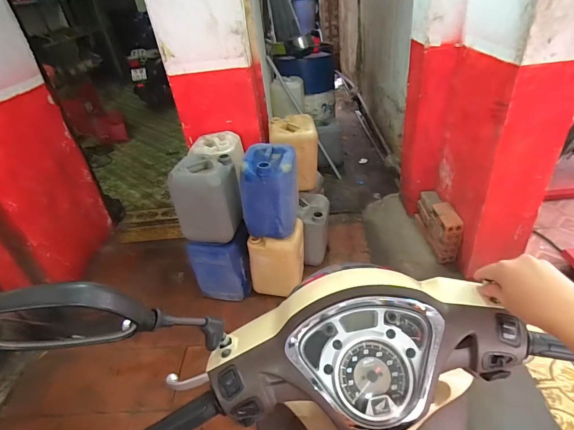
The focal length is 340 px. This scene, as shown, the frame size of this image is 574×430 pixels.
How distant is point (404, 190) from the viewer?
2.189m

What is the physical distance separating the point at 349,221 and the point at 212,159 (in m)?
1.123

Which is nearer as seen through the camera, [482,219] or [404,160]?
[482,219]

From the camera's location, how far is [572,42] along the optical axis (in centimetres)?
121.4

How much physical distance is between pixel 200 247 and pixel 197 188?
0.323 m

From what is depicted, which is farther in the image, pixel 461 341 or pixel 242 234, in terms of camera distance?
pixel 242 234

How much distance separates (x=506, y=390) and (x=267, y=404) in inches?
45.65

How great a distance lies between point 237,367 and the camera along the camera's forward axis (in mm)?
449

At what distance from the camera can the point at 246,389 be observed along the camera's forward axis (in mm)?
440

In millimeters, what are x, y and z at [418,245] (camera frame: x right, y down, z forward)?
(751, 177, 1968)

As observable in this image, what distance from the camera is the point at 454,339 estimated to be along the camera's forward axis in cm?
43.6

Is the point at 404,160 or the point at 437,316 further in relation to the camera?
the point at 404,160

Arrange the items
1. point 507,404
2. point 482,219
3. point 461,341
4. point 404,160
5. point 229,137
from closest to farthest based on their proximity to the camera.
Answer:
1. point 461,341
2. point 507,404
3. point 482,219
4. point 229,137
5. point 404,160

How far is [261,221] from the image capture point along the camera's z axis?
158.7 cm

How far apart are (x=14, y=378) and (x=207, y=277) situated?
106.1 centimetres

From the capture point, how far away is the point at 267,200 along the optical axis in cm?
150.6

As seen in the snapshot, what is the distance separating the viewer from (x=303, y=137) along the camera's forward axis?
1850 mm

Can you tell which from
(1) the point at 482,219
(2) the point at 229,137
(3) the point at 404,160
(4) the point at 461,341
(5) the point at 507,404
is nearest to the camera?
(4) the point at 461,341

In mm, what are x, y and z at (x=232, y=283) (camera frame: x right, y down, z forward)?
(-291, 367, 1830)

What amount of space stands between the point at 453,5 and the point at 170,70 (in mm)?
1440

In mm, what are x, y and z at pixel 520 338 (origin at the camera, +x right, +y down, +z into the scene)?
(292, 155, 432)

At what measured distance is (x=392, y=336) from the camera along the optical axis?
1.493 ft

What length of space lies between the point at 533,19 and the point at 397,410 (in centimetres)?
138.6
